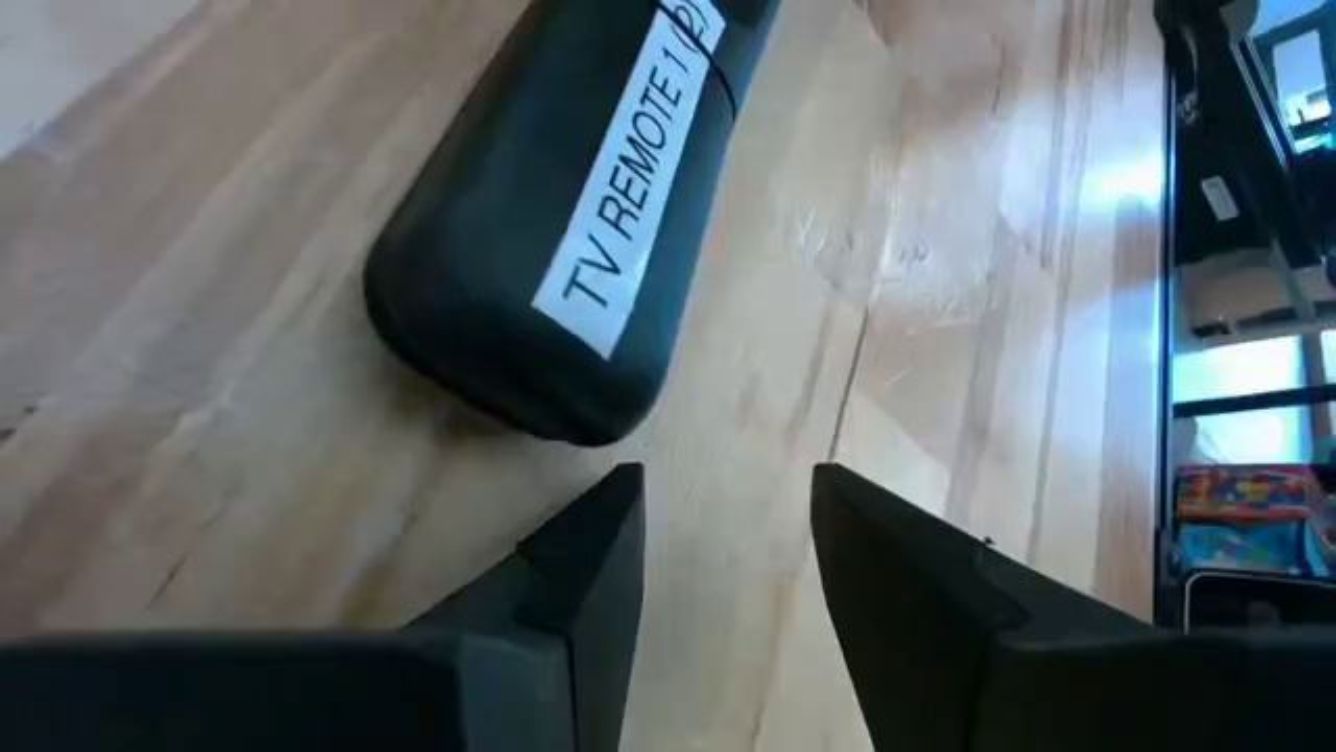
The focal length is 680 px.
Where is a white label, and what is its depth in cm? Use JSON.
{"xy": [595, 272], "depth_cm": 9.2}
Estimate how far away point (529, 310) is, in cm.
8.6
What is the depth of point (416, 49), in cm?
10.9
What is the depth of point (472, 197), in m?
0.085
